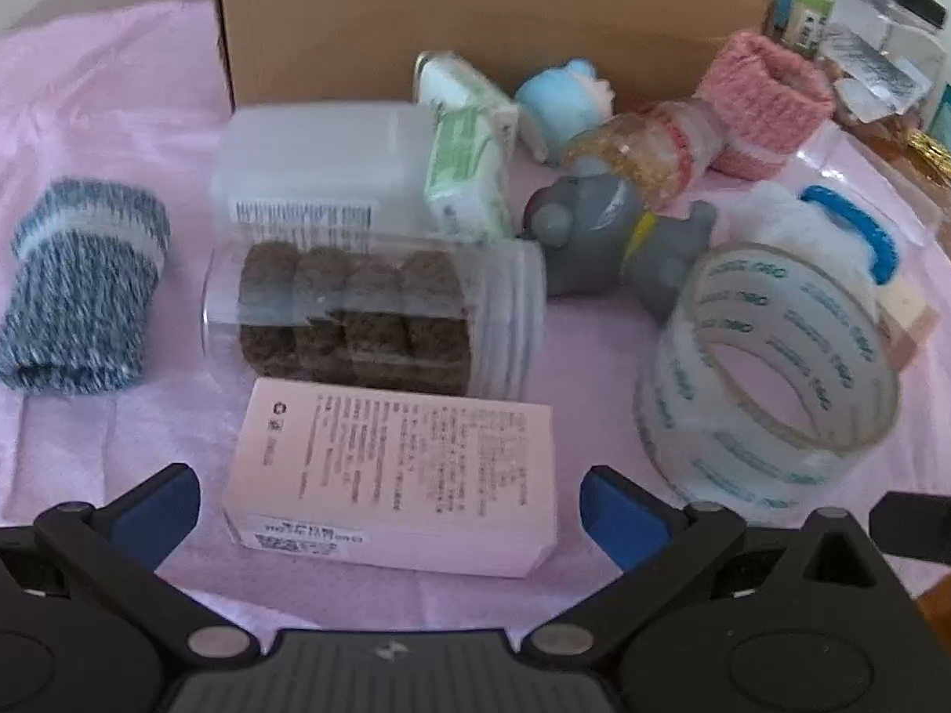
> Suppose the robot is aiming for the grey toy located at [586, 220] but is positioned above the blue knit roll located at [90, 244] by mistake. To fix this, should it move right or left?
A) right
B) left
A)
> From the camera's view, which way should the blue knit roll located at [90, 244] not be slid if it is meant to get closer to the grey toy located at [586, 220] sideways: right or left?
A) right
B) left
B)
